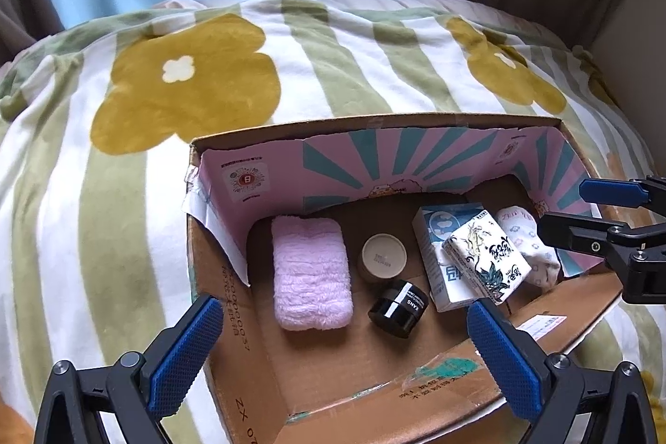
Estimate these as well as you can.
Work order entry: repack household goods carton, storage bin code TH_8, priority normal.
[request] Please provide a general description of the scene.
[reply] An open cardboard carton rests on a soft fabric printed with stripes and large flowers. Several small items are gathered inside it, and parts of black and blue robotic grippers are visible around the edges of the view.
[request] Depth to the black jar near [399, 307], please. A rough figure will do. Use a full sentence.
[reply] From the lens, the black jar near [399, 307] is about 192 millimeters away.
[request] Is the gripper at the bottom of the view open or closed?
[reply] The gripper is open, with its two fingers clearly apart.
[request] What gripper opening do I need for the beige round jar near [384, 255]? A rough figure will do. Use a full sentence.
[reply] In reality, the beige round jar near [384, 255] is 35 millimeters wide.
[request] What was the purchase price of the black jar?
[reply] The photo does not show what the black jar cost, so its price cannot be determined.
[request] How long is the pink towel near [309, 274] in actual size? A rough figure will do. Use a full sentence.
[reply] The length of the pink towel near [309, 274] is about 78 millimeters.
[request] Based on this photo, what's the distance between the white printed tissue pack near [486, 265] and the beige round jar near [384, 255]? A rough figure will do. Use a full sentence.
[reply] The distance from the white printed tissue pack near [486, 265] to the beige round jar near [384, 255] is 75 millimeters.
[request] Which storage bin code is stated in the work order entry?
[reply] The code is TH_8.
